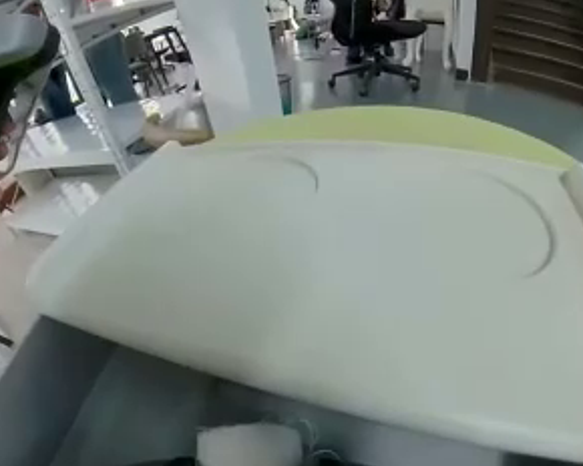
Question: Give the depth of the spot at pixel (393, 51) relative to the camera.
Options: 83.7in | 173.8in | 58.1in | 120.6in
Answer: 83.7in

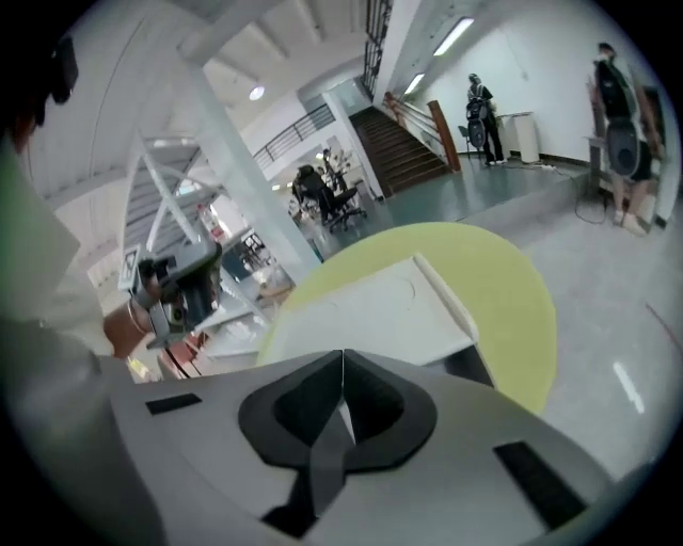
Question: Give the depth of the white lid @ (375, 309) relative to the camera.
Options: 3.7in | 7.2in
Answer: 7.2in

